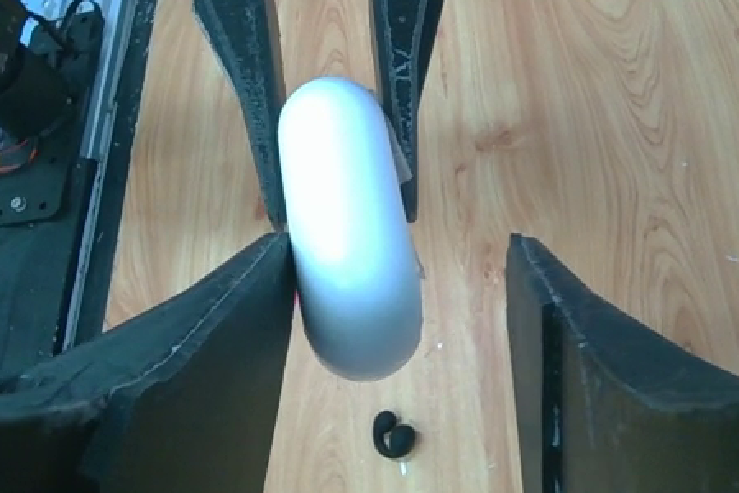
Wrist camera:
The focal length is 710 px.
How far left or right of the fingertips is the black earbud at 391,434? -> Approximately 0.011 m to the left.
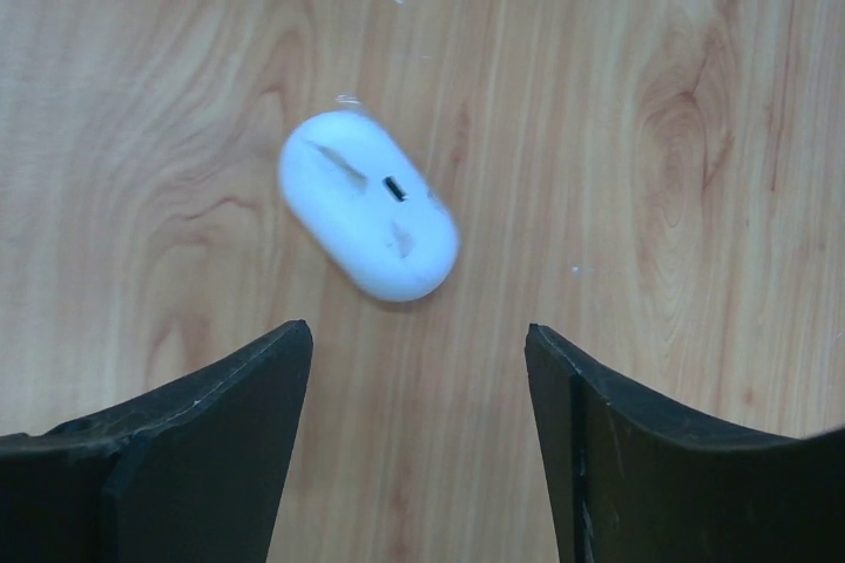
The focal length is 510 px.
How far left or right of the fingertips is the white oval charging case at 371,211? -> Approximately 0.014 m to the left.
